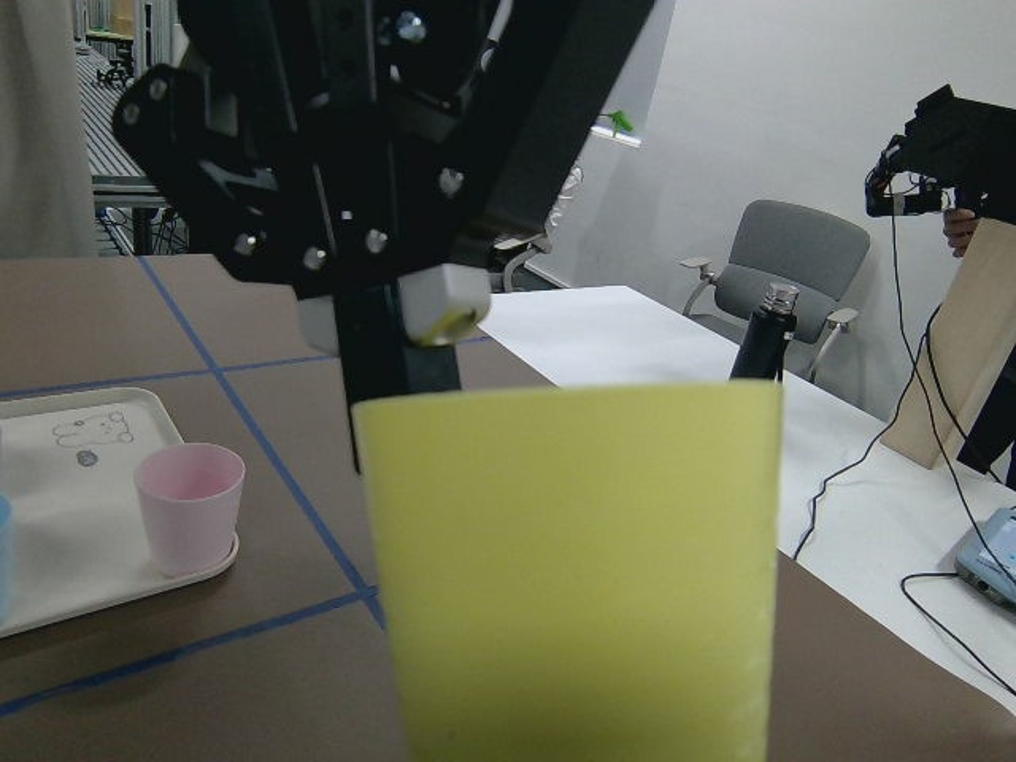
Judging from the image, the cup at x=188, y=483 is about 10 cm long.
The cup at x=188, y=483 has a depth from the camera of 58 cm.
The depth of the tray at x=72, y=448 is 68 cm.
